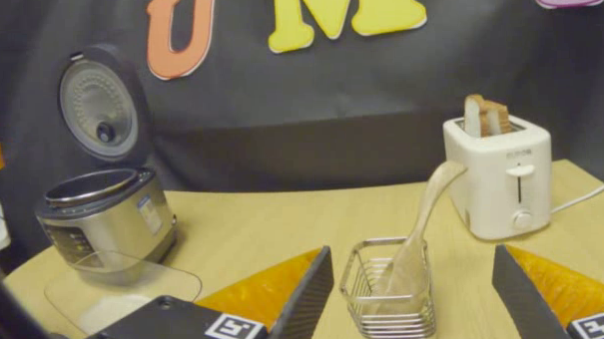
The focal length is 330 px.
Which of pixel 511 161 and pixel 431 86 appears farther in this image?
pixel 431 86

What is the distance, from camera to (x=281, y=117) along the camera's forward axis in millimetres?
719

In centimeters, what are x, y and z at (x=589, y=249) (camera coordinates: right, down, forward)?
(34.4, 13.3, 28.4)

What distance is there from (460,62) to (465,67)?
0.014 m

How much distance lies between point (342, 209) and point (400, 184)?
5.93 inches

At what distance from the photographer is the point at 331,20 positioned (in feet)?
1.973

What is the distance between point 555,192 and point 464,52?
1.112 feet

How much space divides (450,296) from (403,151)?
39.1 cm

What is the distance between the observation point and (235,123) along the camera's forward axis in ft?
2.558

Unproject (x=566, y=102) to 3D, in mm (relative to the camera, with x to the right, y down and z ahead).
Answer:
(498, -140, 464)

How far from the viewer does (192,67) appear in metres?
0.815

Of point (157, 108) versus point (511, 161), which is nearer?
point (511, 161)

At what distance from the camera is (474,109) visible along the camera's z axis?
1.470 feet

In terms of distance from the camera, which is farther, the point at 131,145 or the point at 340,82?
the point at 340,82

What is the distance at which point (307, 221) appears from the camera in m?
0.602

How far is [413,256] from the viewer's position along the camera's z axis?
0.267m

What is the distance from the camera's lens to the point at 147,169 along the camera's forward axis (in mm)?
563
